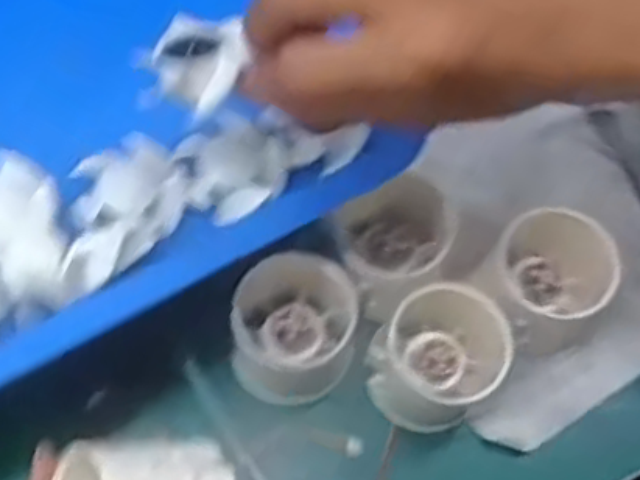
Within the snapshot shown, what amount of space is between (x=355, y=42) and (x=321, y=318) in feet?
0.56

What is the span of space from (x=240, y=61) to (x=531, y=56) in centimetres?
9.7

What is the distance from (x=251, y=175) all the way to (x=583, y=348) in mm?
181

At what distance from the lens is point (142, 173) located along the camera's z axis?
0.39 m

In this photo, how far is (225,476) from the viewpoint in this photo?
0.36 m

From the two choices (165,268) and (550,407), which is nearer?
(165,268)

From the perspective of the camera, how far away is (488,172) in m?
0.49

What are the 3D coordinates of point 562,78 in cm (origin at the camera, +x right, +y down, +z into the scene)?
(8.3, -5.5, 33.7)

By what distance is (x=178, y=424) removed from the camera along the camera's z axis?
0.46 metres

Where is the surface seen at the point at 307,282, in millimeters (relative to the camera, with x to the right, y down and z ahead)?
(-6, 20, 449)

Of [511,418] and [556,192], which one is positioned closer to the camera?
[511,418]

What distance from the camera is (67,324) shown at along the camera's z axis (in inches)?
14.11

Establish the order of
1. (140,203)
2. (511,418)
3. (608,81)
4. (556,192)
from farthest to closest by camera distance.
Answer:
(556,192), (511,418), (140,203), (608,81)

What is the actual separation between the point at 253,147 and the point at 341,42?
4.06 inches

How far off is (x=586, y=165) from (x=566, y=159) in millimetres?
10

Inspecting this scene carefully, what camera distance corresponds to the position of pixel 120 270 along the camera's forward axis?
1.191ft

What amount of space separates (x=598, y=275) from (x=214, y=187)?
19.1cm

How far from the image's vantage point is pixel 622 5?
33.4 cm

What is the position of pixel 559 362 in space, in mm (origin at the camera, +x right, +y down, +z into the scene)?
(112, 57, 459)

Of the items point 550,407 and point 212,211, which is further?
point 550,407

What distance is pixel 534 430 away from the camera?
0.44 metres

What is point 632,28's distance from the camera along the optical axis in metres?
0.33

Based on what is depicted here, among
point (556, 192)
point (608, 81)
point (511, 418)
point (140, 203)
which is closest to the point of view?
point (608, 81)
